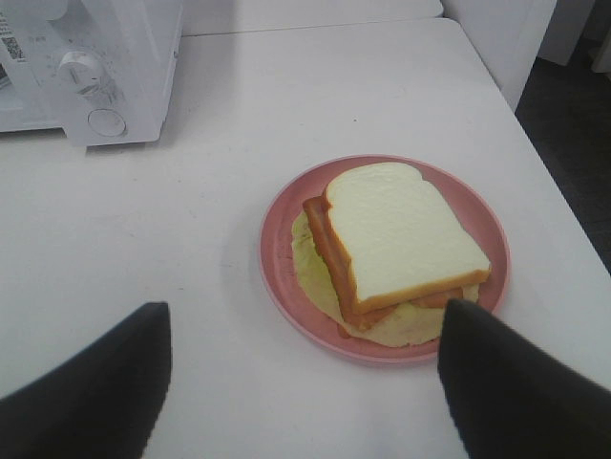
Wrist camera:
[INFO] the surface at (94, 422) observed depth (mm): 78
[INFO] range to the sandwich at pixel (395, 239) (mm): 376
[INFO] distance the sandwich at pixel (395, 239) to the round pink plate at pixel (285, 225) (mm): 107
